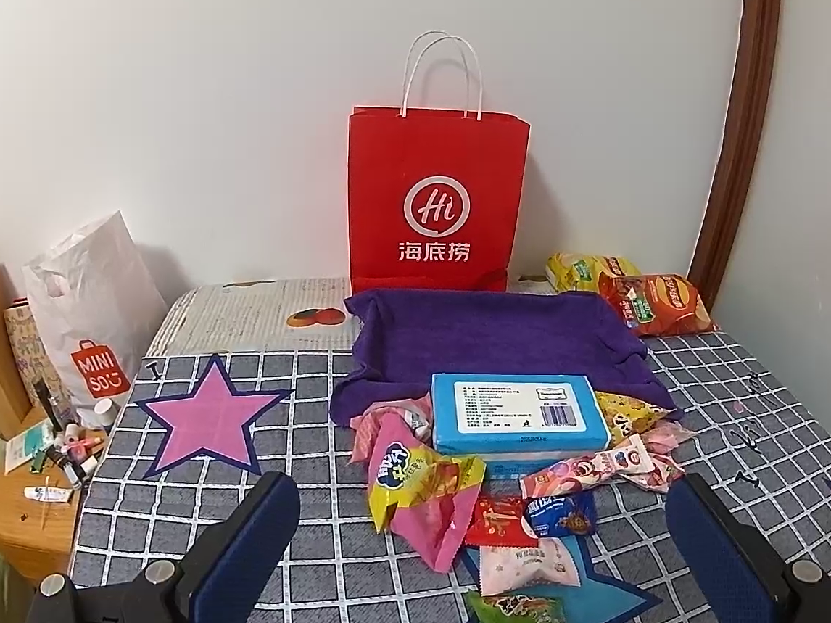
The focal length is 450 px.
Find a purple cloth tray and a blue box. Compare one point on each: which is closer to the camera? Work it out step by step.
Purple cloth tray: pixel (415, 334), depth ≈ 57.8 cm
Blue box: pixel (520, 423), depth ≈ 38.7 cm
Comparison: 38.7 < 57.8
Closer to the camera: blue box
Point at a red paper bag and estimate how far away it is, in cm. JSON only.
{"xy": [436, 180], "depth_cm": 53.2}
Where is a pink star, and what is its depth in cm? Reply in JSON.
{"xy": [209, 420], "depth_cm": 40.9}
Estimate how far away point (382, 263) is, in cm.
58.9
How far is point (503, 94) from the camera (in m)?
0.599
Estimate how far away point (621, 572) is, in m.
0.323
